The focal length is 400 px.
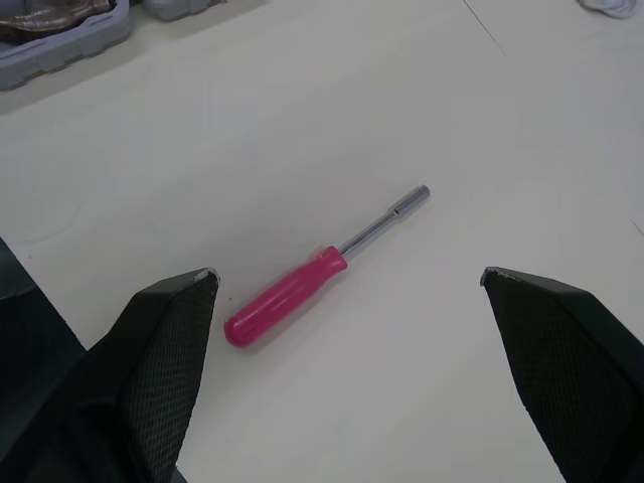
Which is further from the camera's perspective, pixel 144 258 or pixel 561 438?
pixel 144 258

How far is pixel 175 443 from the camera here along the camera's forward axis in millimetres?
72

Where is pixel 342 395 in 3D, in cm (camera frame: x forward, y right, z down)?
(24.2, 1.3, 9.3)

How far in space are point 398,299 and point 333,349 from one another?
0.182ft

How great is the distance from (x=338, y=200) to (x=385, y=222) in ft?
0.12

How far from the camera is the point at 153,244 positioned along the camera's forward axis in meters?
0.23

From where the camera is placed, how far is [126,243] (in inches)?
9.04

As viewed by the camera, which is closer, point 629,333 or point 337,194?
point 629,333

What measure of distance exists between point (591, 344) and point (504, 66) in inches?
13.32

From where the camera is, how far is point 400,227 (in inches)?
10.79

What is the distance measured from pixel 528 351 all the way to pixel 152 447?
0.07 metres

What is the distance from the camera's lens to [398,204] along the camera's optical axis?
10.85 inches

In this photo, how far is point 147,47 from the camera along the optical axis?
24.9cm

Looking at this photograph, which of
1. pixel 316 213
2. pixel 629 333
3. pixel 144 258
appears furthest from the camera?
pixel 316 213

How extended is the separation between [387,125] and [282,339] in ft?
0.56

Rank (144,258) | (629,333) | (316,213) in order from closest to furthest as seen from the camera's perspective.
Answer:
(629,333), (144,258), (316,213)

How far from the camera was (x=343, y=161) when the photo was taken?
27.3 centimetres

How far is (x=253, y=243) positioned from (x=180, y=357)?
0.17 metres

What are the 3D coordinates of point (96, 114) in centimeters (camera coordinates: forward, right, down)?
(23.5, -13.6, -7.8)

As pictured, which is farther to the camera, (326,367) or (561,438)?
(326,367)

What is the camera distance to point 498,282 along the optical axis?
0.314 ft

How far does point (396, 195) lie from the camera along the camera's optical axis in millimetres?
278

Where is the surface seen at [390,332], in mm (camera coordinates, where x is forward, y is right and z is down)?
(257, 45, 58)
